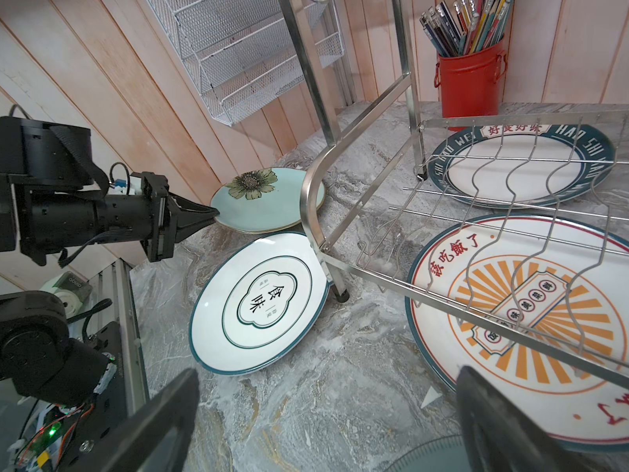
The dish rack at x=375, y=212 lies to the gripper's right.
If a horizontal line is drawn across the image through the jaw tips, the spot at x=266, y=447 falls below it.
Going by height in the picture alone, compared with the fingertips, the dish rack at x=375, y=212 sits higher.
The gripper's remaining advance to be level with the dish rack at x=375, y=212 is 31.0 cm.
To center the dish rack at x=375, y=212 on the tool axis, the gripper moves 7.9 cm right and 6.9 cm down.
